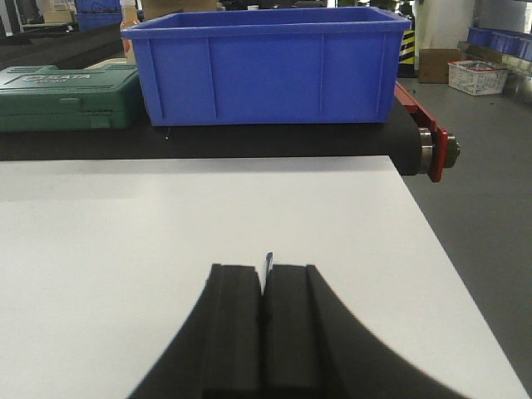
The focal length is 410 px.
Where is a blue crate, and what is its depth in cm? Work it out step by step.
Pixel: (303, 66)
Opposite edges: (139, 69), (397, 64)
Size in the image = √((397 - 139)² + (69 - 64)²) = 258 px
Physical size ≈ 44.3 cm
Depth = focal length · physical size / size in the image = 410 · 44.3 / 258 = 70.4 cm
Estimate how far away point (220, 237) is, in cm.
51.2
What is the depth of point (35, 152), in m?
0.758
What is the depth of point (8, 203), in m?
0.612
